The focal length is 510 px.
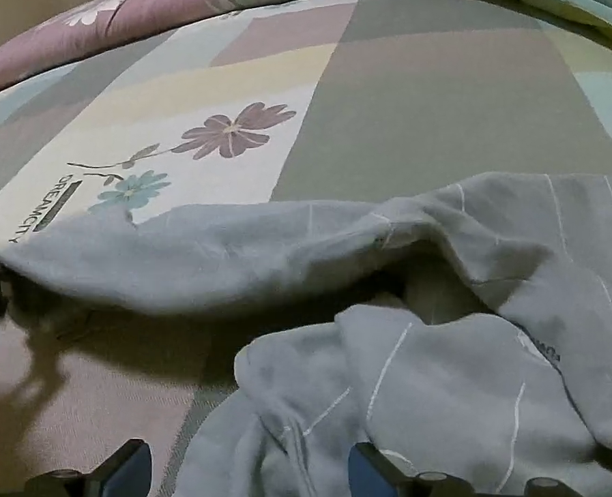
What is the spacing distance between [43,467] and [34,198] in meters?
0.33

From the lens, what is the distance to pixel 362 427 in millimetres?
147

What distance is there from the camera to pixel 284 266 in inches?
8.10

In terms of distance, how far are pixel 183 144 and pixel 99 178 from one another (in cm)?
8.4

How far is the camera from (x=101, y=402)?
0.23m

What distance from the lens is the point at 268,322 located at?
0.24m

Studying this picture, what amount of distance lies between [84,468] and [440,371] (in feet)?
0.54

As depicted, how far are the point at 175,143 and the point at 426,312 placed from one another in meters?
0.34

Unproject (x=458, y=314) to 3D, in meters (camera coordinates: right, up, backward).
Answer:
(0.058, -0.023, -0.186)

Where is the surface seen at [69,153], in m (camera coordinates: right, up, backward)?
(-0.258, 0.114, -0.519)

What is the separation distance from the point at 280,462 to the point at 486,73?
0.40 meters

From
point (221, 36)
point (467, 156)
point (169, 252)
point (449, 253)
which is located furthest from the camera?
point (221, 36)

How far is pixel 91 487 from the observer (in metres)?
0.09

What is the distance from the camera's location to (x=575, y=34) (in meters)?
0.48

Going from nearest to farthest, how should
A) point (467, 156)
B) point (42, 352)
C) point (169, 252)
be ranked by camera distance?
point (169, 252) < point (42, 352) < point (467, 156)

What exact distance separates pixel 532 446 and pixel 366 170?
0.24 metres

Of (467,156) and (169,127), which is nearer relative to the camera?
(467,156)

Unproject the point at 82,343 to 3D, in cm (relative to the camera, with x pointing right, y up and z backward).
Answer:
(-12.9, -5.2, -27.1)

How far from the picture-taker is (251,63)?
0.59 meters

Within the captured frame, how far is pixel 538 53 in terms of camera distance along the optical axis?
44.9 cm

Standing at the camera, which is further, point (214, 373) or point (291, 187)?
point (291, 187)

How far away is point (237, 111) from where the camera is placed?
0.48 meters

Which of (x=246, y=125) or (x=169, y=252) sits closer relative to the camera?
(x=169, y=252)
